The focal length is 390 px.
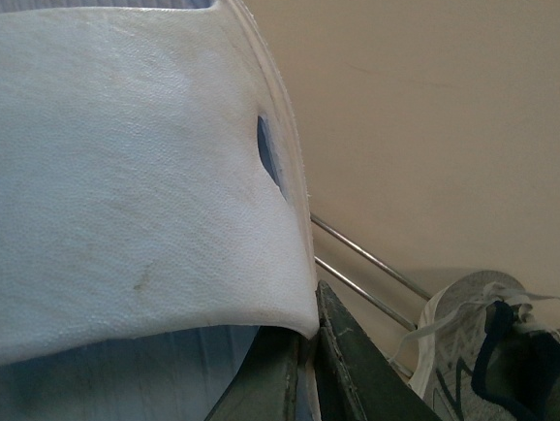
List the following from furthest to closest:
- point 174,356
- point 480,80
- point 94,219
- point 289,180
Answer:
point 480,80, point 174,356, point 289,180, point 94,219

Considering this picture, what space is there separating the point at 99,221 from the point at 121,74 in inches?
1.08

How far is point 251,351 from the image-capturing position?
6.9 centimetres

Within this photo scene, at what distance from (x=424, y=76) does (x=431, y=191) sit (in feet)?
0.40

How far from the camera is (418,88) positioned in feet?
1.31

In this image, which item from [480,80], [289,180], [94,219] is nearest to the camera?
[94,219]

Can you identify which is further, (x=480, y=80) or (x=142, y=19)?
(x=480, y=80)

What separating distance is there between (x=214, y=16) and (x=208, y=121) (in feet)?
0.10

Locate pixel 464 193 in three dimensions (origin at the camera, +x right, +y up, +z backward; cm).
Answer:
(19.5, 1.8, -41.0)

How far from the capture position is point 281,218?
0.08 m

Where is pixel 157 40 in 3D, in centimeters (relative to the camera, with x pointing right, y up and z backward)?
(-2.4, 3.3, -7.4)

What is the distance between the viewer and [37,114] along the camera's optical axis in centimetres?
6.4

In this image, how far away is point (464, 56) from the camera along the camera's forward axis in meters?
0.37

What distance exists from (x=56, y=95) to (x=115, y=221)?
0.03m

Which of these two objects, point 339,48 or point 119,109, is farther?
point 339,48

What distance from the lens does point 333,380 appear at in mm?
71

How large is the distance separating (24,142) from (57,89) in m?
0.01

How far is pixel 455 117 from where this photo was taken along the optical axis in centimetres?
39.1

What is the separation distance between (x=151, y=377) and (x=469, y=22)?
0.39m

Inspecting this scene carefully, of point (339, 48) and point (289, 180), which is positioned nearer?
point (289, 180)

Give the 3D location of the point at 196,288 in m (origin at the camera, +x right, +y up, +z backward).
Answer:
(-0.014, -0.013, -0.062)

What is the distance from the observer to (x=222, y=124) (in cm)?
7.4

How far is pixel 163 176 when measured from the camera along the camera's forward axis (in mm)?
64
